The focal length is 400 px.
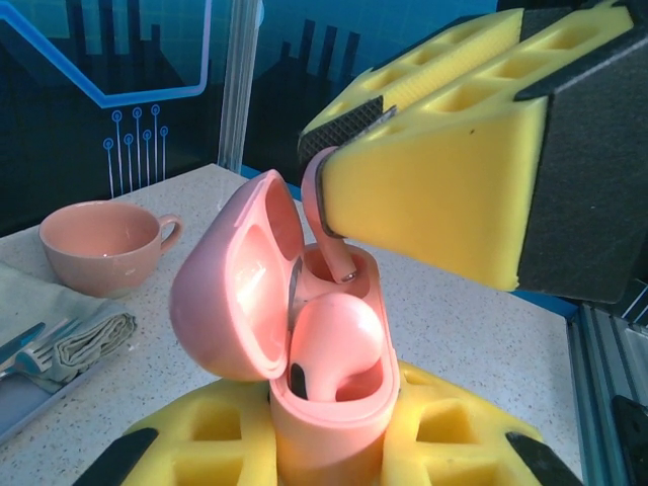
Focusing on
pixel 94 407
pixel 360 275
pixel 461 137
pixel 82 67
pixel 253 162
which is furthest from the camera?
pixel 253 162

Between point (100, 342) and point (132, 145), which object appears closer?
point (100, 342)

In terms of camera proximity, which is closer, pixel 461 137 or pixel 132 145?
pixel 461 137

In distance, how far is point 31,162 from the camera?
19.49 inches

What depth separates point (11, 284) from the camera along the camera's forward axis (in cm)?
39.0

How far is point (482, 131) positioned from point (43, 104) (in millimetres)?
578

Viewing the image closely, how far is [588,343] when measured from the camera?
1.890 feet

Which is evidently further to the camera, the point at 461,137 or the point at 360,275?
the point at 360,275

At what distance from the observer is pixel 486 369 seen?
1.581 feet

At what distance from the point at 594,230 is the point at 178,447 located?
80 mm

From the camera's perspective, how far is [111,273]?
40.2 centimetres

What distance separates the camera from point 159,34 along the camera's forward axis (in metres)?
0.587

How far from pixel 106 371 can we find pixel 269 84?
585mm

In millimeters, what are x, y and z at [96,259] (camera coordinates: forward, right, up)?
(384, -223, -17)

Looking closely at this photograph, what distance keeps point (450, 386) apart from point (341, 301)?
0.028 m

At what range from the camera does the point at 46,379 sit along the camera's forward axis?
34.1cm

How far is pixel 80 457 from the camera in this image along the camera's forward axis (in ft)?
0.994

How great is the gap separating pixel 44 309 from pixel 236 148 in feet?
1.715

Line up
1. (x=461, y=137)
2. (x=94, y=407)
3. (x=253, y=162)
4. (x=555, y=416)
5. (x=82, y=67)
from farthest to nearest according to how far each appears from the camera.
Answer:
(x=253, y=162)
(x=82, y=67)
(x=555, y=416)
(x=94, y=407)
(x=461, y=137)

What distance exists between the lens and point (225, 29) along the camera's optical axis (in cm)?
70.3

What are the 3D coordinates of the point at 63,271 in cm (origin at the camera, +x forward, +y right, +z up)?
(39.5, -26.4, -3.0)

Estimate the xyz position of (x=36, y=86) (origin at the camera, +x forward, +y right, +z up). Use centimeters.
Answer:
(46.6, -34.3, 18.6)

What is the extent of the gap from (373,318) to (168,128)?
70.9 centimetres
